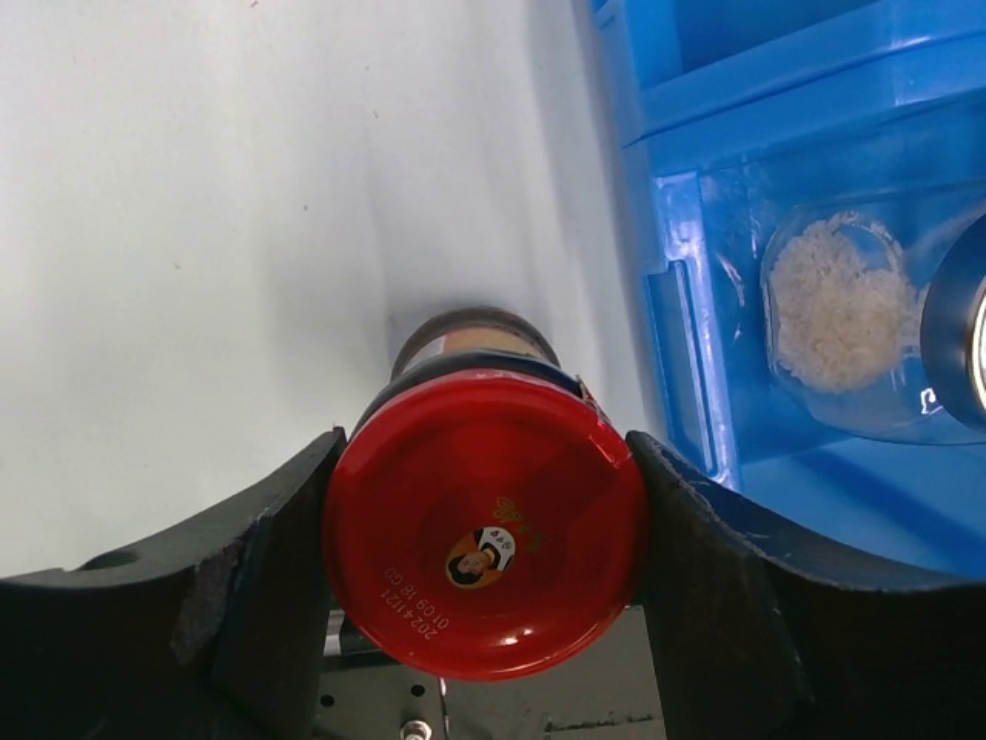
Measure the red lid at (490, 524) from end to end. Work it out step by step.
Actual span ≈ 6.2 cm
Edges: (324, 524), (646, 524)
Span in the image = 646 - 324 = 322 px
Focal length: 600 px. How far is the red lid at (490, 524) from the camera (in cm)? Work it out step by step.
Distance = focal length * actual span / span in the image = 600 * 6.2 / 322 = 11.6 cm
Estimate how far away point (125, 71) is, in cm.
21.3
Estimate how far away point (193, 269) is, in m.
0.229
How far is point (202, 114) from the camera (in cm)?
21.8
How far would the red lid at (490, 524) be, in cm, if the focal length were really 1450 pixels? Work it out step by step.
Distance = focal length * actual span / span in the image = 1450 * 6.2 / 322 = 27.9 cm
